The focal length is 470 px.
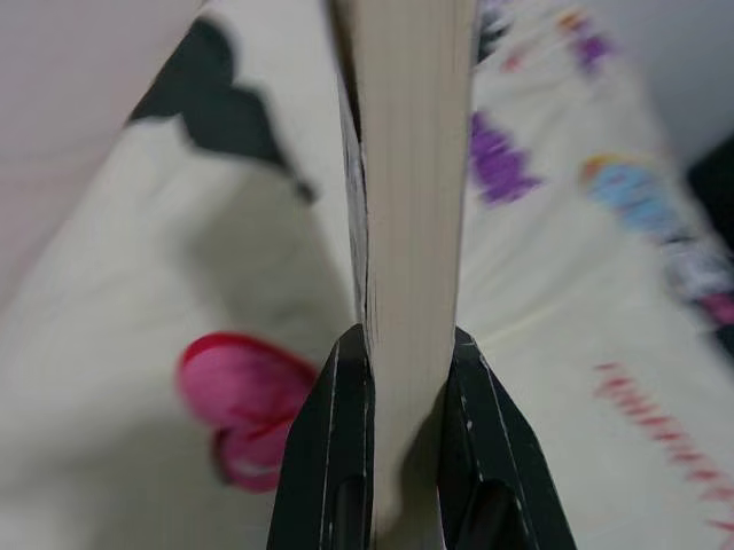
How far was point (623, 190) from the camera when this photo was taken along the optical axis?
522 mm

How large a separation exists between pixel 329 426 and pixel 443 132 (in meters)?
0.047

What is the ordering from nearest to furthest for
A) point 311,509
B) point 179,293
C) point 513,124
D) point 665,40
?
point 311,509, point 179,293, point 513,124, point 665,40

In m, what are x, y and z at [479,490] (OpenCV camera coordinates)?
(0.016, 0.032, 0.067)

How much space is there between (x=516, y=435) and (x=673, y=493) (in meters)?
0.299

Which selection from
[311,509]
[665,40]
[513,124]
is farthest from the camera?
[665,40]

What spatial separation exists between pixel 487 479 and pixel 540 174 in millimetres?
450

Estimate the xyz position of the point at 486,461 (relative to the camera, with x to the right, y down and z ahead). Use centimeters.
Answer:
(1.7, 2.8, 6.7)

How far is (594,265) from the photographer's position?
0.403 meters

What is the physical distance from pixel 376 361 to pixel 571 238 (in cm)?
38.6

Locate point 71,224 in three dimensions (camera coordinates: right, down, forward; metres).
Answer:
(-0.186, -0.030, 0.291)

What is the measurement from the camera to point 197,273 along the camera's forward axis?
30.1 cm

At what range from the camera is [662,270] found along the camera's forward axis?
445 mm

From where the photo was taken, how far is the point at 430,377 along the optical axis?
78 mm

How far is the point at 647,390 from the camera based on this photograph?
335mm

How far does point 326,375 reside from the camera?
0.079m

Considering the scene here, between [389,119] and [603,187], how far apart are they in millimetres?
516

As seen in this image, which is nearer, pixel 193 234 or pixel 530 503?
pixel 530 503

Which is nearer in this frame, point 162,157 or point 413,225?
point 413,225

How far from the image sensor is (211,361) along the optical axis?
0.270 meters

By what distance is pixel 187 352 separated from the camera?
0.268m
